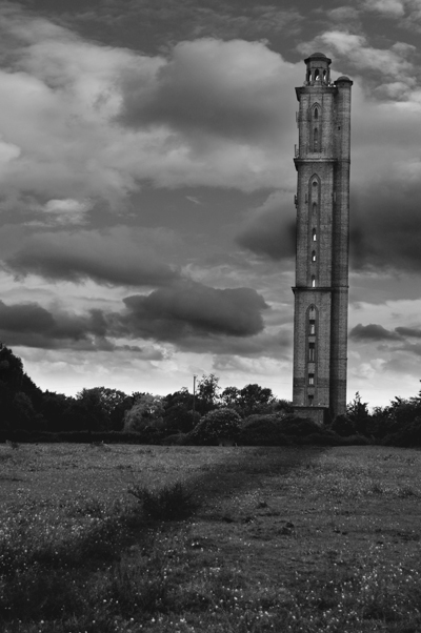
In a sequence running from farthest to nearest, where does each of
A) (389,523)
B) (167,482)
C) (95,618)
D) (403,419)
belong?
1. (403,419)
2. (167,482)
3. (389,523)
4. (95,618)

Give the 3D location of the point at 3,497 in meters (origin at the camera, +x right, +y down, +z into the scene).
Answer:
(-4.62, 4.05, 16.83)

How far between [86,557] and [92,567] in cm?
53

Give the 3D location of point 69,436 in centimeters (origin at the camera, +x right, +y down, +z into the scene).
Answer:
(-1358, 1165, 7288)

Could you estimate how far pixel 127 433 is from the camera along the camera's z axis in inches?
2904

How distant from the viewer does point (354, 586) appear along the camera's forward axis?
957cm

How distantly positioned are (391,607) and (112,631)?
10.6 ft

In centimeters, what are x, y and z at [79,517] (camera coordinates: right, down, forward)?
(-241, 370, 1384)

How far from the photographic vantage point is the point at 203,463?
3203cm

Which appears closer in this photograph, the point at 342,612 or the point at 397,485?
the point at 342,612

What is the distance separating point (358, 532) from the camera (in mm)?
13562

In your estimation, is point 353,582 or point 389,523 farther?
point 389,523

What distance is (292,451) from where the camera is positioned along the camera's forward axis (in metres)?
50.4

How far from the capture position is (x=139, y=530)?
12867 mm

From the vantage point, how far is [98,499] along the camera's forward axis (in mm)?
16062

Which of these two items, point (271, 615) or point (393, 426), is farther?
point (393, 426)

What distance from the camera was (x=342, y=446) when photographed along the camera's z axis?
64.0 m

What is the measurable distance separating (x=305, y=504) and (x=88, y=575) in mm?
8559

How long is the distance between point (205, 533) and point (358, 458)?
2902 centimetres

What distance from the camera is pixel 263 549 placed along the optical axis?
11672 millimetres

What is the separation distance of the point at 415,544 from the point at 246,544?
2897mm

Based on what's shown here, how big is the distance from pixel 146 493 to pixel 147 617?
6227 millimetres

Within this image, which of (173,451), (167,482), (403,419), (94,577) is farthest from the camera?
(403,419)
